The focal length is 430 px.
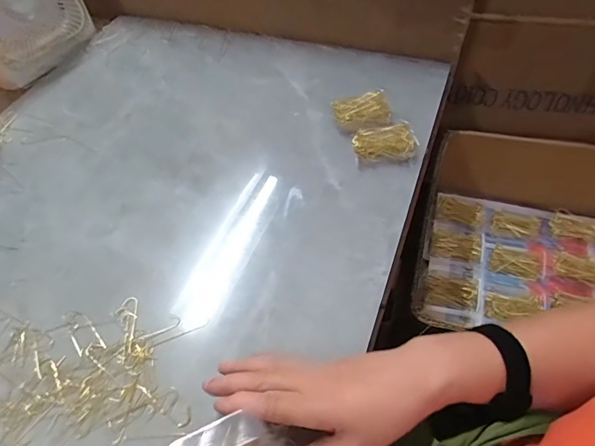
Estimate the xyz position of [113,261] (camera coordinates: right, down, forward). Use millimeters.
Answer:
(-198, 42, 461)

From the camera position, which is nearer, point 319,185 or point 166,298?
point 166,298

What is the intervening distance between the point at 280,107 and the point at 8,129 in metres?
0.397

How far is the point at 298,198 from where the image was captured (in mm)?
502

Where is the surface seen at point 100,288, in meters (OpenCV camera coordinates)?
(-0.202, 0.067, 0.440)

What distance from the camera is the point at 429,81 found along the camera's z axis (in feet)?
2.105

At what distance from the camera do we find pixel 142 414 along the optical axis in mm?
362

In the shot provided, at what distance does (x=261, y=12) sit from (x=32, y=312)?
2.014 feet

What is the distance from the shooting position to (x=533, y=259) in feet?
2.114

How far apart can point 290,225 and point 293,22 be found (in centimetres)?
46.0

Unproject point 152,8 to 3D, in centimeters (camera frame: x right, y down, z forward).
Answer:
(-26.8, -39.7, 79.2)

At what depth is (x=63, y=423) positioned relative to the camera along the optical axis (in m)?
0.359

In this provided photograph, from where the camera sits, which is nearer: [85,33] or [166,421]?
[166,421]

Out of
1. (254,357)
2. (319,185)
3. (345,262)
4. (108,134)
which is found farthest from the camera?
(108,134)

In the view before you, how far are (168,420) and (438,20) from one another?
59.7cm

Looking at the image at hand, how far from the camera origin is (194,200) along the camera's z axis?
506 millimetres

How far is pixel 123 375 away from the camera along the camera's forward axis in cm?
38.1

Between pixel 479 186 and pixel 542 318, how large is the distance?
0.385 m

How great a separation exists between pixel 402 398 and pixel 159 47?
67.7 cm

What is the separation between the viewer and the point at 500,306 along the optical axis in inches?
23.83

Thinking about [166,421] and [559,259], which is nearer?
[166,421]

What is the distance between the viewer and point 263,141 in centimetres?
55.4

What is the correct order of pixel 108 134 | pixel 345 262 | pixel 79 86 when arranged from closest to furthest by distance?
pixel 345 262
pixel 108 134
pixel 79 86
